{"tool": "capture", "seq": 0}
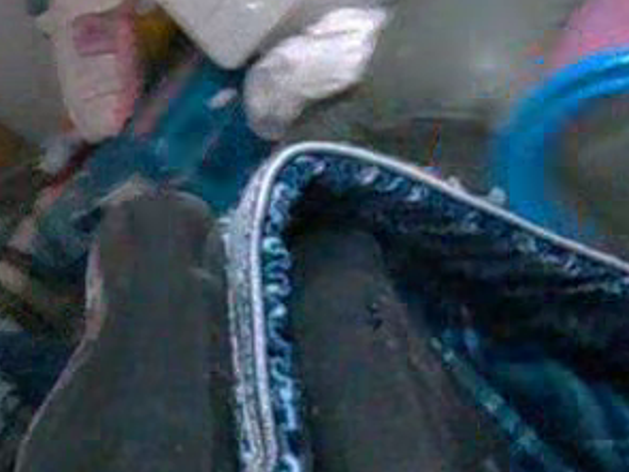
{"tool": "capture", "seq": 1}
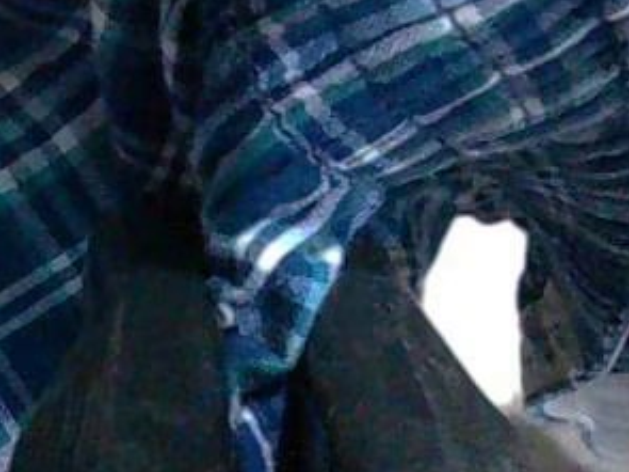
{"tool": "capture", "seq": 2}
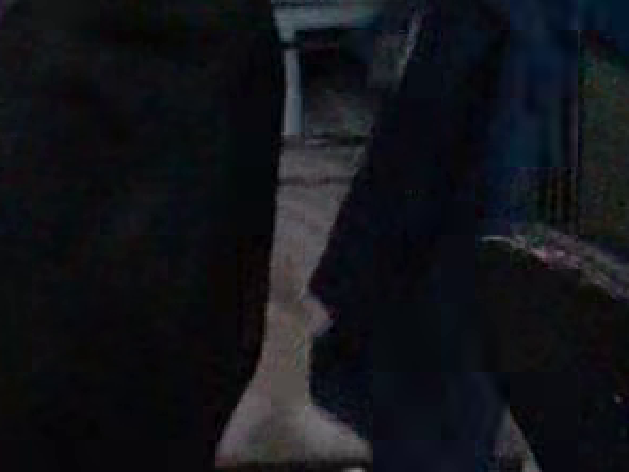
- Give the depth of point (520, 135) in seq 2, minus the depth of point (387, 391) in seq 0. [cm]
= 23.3
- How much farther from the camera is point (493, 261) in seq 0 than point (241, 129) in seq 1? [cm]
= 3.8
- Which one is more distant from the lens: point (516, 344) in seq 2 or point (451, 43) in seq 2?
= point (451, 43) in seq 2
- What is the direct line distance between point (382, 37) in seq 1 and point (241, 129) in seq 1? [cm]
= 1.3
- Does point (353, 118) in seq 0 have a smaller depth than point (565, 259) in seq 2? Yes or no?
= No.
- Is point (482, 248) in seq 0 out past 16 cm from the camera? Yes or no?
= No.
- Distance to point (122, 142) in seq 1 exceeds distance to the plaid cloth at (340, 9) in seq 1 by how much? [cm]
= 2.3
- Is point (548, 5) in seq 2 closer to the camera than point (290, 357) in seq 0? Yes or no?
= No.
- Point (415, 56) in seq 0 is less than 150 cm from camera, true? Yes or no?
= Yes.
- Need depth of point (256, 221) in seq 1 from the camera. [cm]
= 6.7
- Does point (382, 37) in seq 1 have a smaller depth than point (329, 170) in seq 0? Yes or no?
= Yes.
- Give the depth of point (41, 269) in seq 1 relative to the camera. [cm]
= 10.8
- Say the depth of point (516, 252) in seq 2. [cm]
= 9.7
